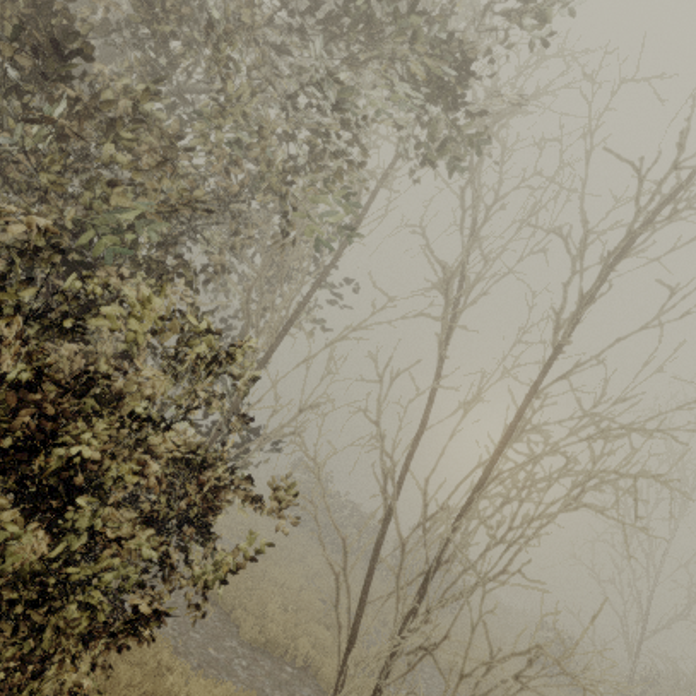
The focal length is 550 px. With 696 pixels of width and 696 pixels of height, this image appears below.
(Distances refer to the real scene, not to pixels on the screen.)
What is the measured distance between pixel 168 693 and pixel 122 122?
7.62m

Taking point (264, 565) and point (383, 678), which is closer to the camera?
point (383, 678)

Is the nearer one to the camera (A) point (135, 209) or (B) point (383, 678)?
(A) point (135, 209)

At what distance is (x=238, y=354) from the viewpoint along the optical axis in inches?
125

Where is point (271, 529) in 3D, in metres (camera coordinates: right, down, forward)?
(-3.44, 7.86, 25.22)

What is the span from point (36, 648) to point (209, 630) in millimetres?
9519

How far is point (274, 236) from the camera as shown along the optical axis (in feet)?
20.1

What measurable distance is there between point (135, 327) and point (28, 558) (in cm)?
105

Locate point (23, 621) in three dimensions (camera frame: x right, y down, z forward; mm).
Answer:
(-1587, 1312, 2810)

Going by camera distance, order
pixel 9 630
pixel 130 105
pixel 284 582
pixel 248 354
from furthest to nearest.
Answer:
pixel 284 582
pixel 248 354
pixel 130 105
pixel 9 630

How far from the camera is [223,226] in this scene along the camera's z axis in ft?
34.9

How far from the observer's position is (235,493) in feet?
14.3

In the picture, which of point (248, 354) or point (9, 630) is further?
point (248, 354)

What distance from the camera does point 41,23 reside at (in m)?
4.68

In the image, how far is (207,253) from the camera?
283 inches

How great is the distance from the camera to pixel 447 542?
21.5 feet

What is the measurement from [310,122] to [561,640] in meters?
6.53

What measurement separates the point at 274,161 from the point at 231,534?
18771 mm

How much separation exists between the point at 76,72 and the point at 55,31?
4.46 metres

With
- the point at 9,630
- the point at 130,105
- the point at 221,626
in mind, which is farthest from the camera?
the point at 221,626

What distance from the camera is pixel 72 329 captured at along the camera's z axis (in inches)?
104

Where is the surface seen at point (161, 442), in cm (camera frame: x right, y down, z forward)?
(-106, 52, 318)

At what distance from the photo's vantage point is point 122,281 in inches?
180
